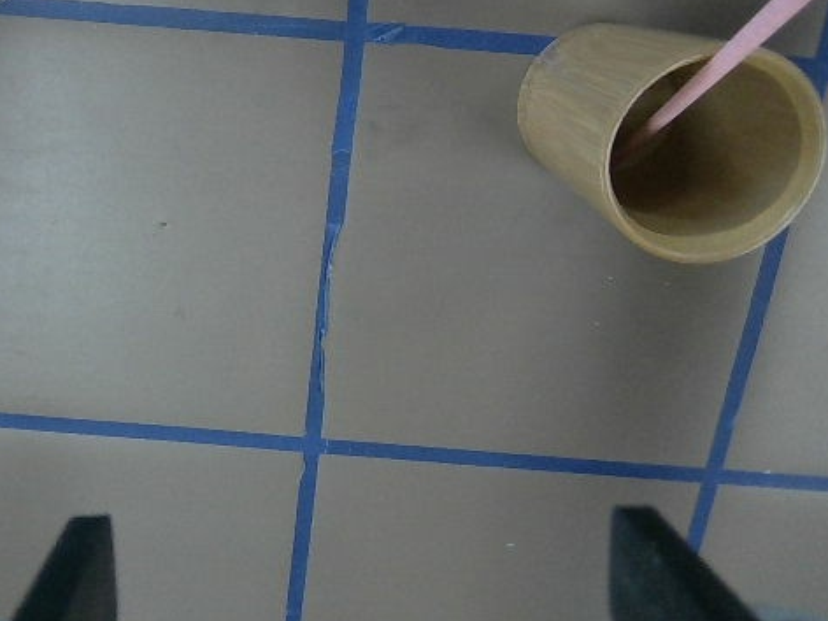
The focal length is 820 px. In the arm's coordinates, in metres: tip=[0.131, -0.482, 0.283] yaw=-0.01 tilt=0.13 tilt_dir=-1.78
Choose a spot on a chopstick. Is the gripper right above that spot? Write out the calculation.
Chopstick: pixel (783, 6)
Spot straight below the gripper: (332, 214)
Error right in the picture ≈ 0.133 m
Error up in the picture ≈ 0.100 m
Picture right, in the arm's axes = (cos(yaw), sin(yaw)) = (cos(-0.01), sin(-0.01)) = (1.000, -0.010)
Picture up, in the arm's axes = (-sin(yaw), cos(yaw)) = (0.010, 1.000)
Move = error right × picture right + error up × picture up = 0.133 × (1.000, -0.010) + 0.100 × (0.010, 1.000) = (0.134, 0.099) m
Target = tip + move = (0.131, -0.482) + (0.134, 0.099) = (0.265, -0.383) m
Length of the move = √(0.134² + 0.099²) = 0.167 m
Lined up (within 0.02 m)? 0.167 ≥ 0.02, so no
